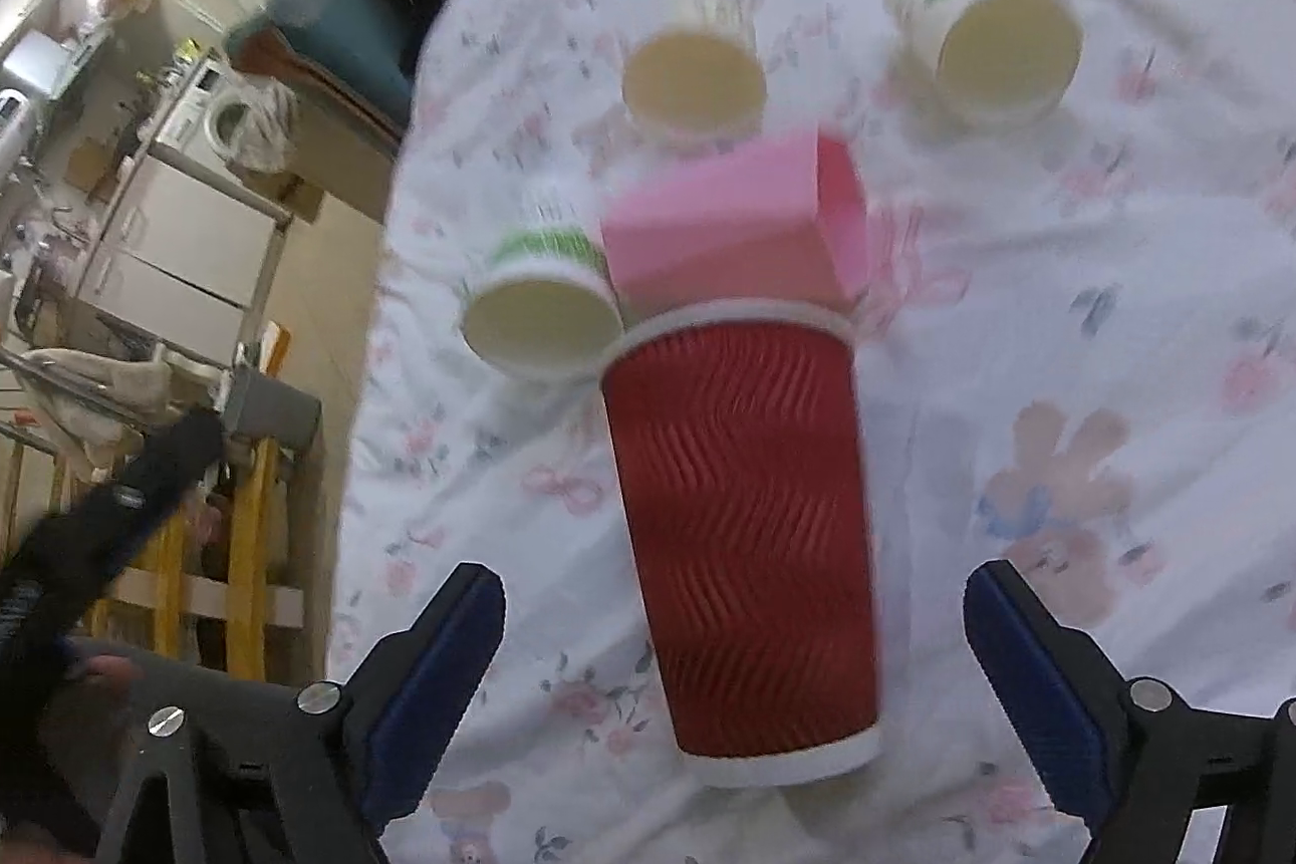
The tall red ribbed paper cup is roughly 0.067 m across.
